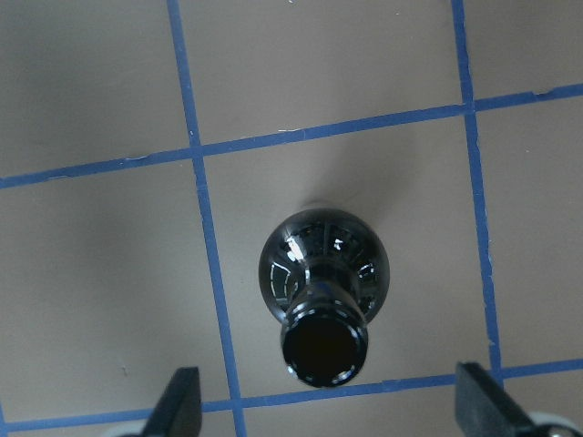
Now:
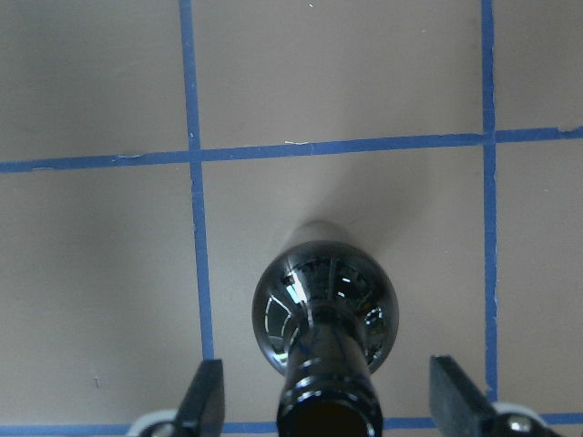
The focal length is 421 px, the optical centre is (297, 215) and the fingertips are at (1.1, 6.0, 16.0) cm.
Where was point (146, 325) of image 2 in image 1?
[165, 313]
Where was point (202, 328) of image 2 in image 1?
[218, 311]
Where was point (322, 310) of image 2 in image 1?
[318, 264]
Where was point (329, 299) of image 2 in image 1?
[324, 254]
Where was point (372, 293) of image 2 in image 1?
[363, 251]
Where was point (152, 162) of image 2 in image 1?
[157, 161]
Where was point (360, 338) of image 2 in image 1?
[353, 288]
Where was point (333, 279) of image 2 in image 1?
[328, 239]
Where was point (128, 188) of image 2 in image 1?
[137, 187]
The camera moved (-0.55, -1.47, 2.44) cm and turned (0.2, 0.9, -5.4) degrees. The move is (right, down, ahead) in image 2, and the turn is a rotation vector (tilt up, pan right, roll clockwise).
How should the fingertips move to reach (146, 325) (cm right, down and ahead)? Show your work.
Match in image 1: (165, 313)
Lens distortion: small
Corrected for the turn = (165, 313) rotated by (-0.2, -0.9, 5.4) degrees = (149, 302)
Shift in y = 302 - 325 = -23 px
Pixels from centre = 302 - 215 = 87 px
Depth = (focal length · move down - pixels from centre · move ahead) / shift = (421 · (-1.47) - 87 · 2.44) / (-23) = (-618.87 - 212.28) / (-23) = -831.15 / (-23) = 36.1 cm
Right of the camera = (x - centre x) · depth / focal length = (146 - 297) · 36.1 / 421 = -12.9 cm
Down from the camera = (y - centre y) · depth / focal length = (325 - 215) · 36.1 / 421 = 9.4 cm
Offset = (right, down, depth) - fingertips = (-12.9, 9.4, 36.1) - (1.1, 6.0, 16.0) = (-14.0, 3.4, 20.1) cm
Between the fingers? no
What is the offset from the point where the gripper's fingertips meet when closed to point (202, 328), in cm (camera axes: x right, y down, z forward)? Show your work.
Match in image 1: (218, 311)
Lens distortion: small
Corrected for the turn = (218, 311) rotated by (-0.2, -0.9, 5.4) degrees = (202, 305)
Shift in y = 305 - 328 = -23 px
Pixels from centre = 305 - 215 = 90 px
Depth = (focal length · move down - pixels from centre · move ahead) / shift = (421 · (-1.47) - 90 · 2.44) / (-23) = (-618.87 - 219.6) / (-23) = -838.47 / (-23) = 36.5 cm
Right of the camera = (x - centre x) · depth / focal length = (202 - 297) · 36.5 / 421 = -8.2 cm
Down from the camera = (y - centre y) · depth / focal length = (328 - 215) · 36.5 / 421 = 9.8 cm
Offset = (right, down, depth) - fingertips = (-8.2, 9.8, 36.5) - (1.1, 6.0, 16.0) = (-9.3, 3.8, 20.5) cm
Between the fingers? no
